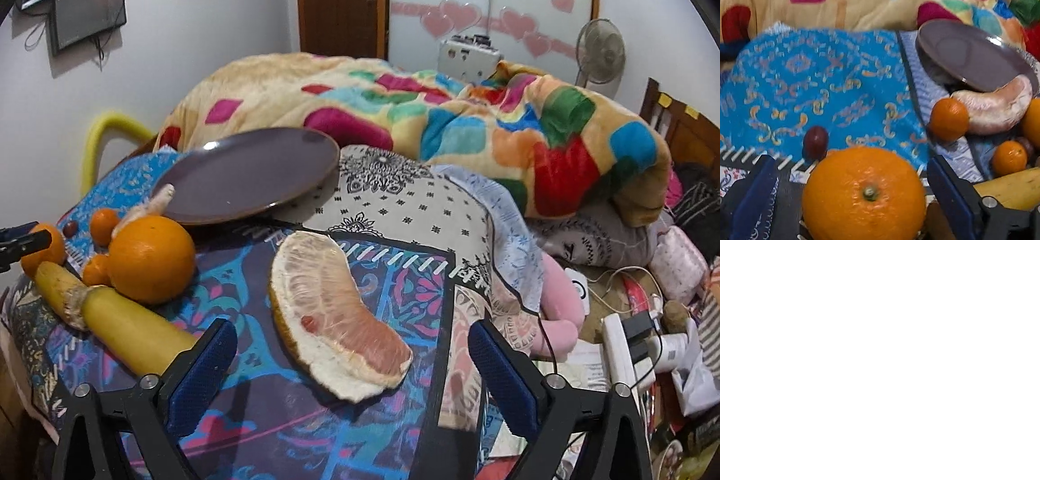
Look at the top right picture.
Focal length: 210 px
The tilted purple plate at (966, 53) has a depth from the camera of 27.6cm.
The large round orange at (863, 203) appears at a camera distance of 8.5cm.
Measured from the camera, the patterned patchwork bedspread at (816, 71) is 22.9cm away.
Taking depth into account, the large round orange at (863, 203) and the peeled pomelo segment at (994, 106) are 16.1cm apart.
